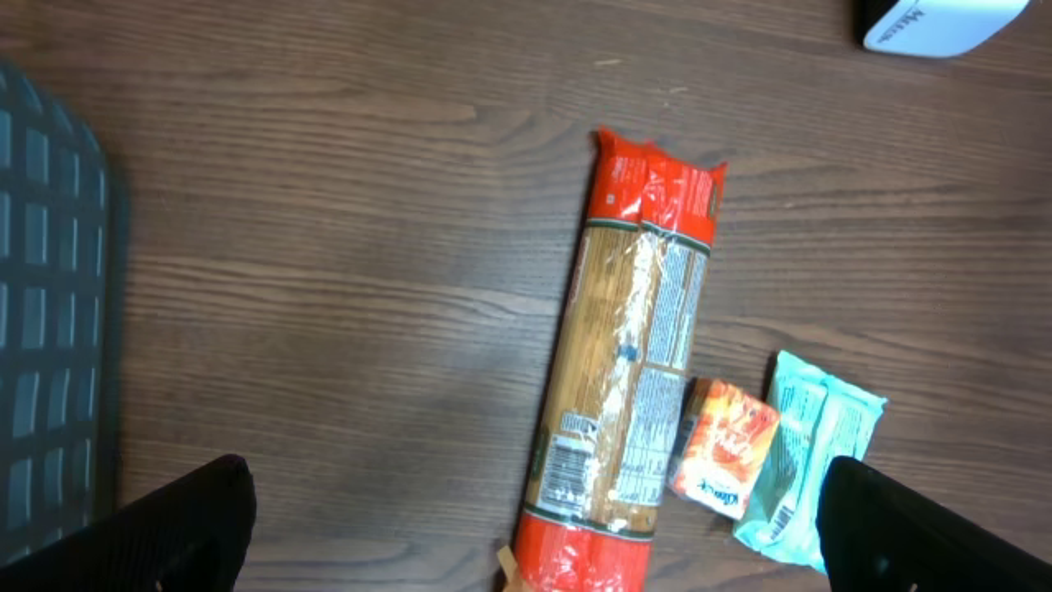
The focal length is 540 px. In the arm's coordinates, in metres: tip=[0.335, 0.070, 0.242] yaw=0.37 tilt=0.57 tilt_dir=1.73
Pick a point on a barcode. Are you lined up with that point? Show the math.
Barcode: pixel (564, 485)
Where the gripper would land: (473, 388)
Offset right in the picture: about 0.054 m
Offset up in the picture: about -0.055 m
Picture right, in the arm's axes = (cos(yaw), sin(yaw)) = (cos(0.37), sin(0.37)) = (0.932, 0.362)
Picture up, in the arm's axes = (-sin(yaw), cos(yaw)) = (-0.362, 0.932)
Move = offset right * picture right + offset up * picture up = 0.054 * (0.932, 0.362) + (-0.055) * (-0.362, 0.932) = (0.070, -0.032) m
New position = tip + move = (0.335, 0.070) + (0.070, -0.032) = (0.405, 0.038) m
Distance to move = sqrt(0.070^2 + (-0.032)^2) = 0.077 m
Lined up (within 0.02 m)? 0.077 >= 0.02, so no
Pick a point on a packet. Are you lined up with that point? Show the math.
Packet: pixel (830, 411)
Where the gripper would land: (473, 388)
Offset right in the picture: about 0.233 m
Offset up in the picture: about -0.013 m
Picture right, in the arm's axes = (cos(yaw), sin(yaw)) = (cos(0.37), sin(0.37)) = (0.932, 0.362)
Picture up, in the arm's axes = (-sin(yaw), cos(yaw)) = (-0.362, 0.932)
Move = offset right * picture right + offset up * picture up = 0.233 * (0.932, 0.362) + (-0.013) * (-0.362, 0.932) = (0.222, 0.072) m
New position = tip + move = (0.335, 0.070) + (0.222, 0.072) = (0.557, 0.142) m
Distance to move = sqrt(0.222^2 + 0.072^2) = 0.233 m
Lined up (within 0.02 m)? 0.233 >= 0.02, so no
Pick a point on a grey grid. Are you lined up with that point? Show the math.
Grey grid: pixel (53, 163)
Where the gripper would land: (473, 388)
Offset right in the picture: about -0.204 m
Offset up in the picture: about 0.110 m
Picture right, in the arm's axes = (cos(yaw), sin(yaw)) = (cos(0.37), sin(0.37)) = (0.932, 0.362)
Picture up, in the arm's axes = (-sin(yaw), cos(yaw)) = (-0.362, 0.932)
Move = offset right * picture right + offset up * picture up = -0.204 * (0.932, 0.362) + 0.110 * (-0.362, 0.932) = (-0.230, 0.029) m
New position = tip + move = (0.335, 0.070) + (-0.230, 0.029) = (0.105, 0.099) m
Distance to move = sqrt((-0.230)^2 + 0.029^2) = 0.232 m
Lined up (within 0.02 m)? 0.232 >= 0.02, so no
